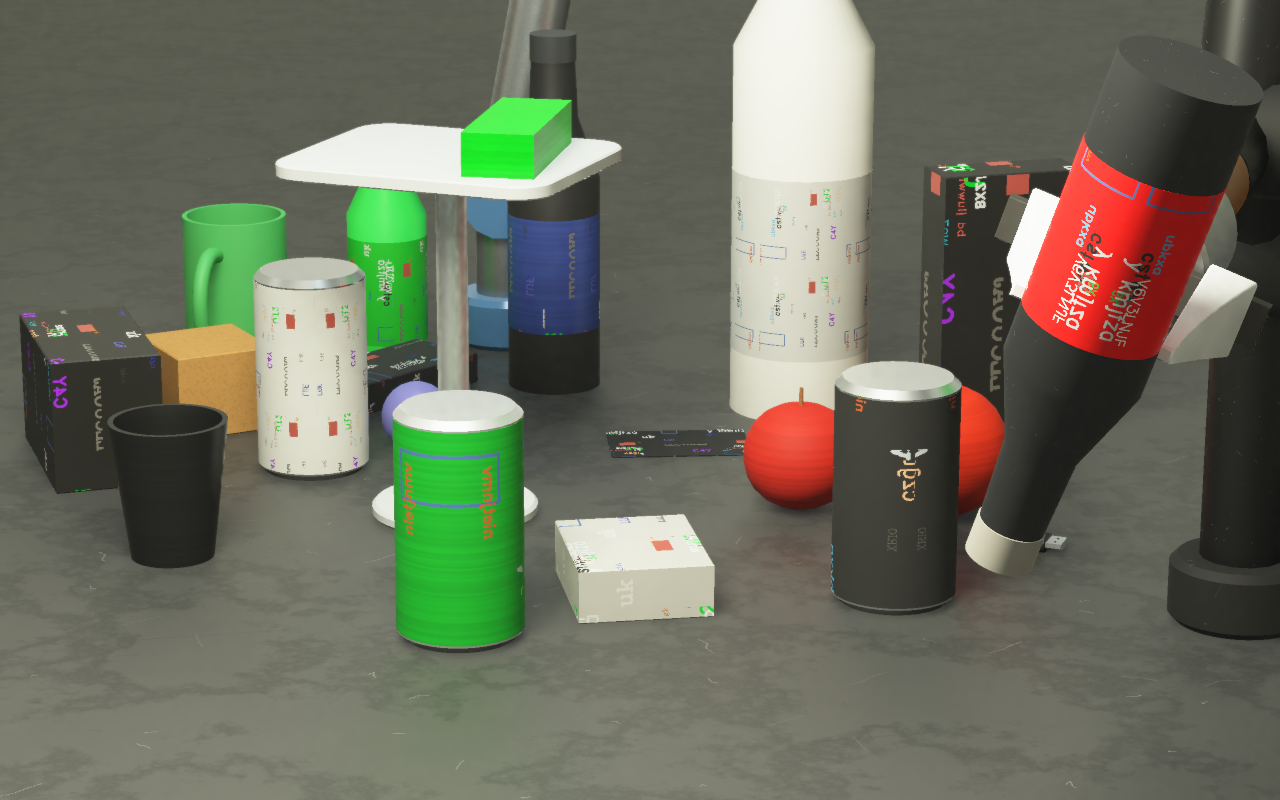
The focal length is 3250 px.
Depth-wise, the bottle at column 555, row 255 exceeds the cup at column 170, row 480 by 33 centimeters.
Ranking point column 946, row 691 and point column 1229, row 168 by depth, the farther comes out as point column 946, row 691.
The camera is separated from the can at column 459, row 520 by 162 centimeters.
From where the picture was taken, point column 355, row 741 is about 153 centimeters away.
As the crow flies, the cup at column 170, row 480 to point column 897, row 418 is 39 centimeters.
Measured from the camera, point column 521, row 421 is 163 centimeters away.
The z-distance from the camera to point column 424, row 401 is 164 centimeters.
